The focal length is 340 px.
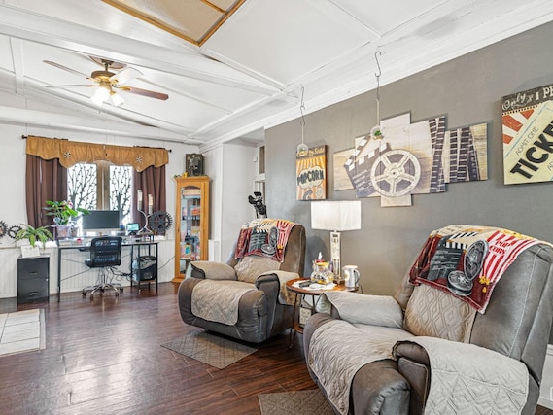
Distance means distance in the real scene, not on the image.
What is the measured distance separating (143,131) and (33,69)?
1756mm

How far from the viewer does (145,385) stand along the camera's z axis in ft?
7.82

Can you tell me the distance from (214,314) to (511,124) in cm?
269

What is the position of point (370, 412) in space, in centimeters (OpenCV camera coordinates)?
(39, 86, 143)

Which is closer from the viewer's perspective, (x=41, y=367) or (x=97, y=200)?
(x=41, y=367)

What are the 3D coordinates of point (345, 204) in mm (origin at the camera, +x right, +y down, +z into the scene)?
(567, -24, 2806)

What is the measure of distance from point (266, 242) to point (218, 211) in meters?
2.29

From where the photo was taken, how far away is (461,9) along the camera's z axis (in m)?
2.17

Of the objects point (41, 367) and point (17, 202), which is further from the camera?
point (17, 202)

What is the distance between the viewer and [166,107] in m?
4.81

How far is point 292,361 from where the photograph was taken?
278cm

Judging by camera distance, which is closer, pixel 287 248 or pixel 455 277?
pixel 455 277

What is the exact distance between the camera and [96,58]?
11.9 feet

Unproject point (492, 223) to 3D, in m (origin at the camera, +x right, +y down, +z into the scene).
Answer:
(1.45, 0.10, 2.30)

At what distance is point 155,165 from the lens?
602 cm

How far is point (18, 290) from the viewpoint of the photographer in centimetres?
456

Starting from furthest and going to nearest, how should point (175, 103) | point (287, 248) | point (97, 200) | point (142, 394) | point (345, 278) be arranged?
1. point (97, 200)
2. point (175, 103)
3. point (287, 248)
4. point (345, 278)
5. point (142, 394)

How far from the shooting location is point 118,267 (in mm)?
5657

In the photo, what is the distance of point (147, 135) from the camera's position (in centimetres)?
572

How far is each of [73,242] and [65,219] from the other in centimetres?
37

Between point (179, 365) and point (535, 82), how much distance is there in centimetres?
314

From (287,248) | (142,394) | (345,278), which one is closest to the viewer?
(142,394)

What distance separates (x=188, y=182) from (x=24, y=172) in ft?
7.79
